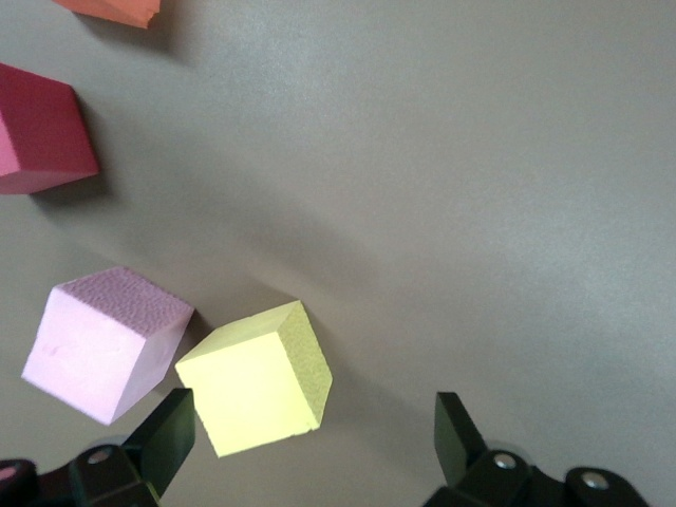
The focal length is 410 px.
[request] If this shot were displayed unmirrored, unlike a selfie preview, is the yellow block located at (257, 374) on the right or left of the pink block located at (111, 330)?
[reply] right
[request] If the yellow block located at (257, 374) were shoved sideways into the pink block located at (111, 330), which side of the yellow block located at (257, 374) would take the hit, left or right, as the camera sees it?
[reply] left
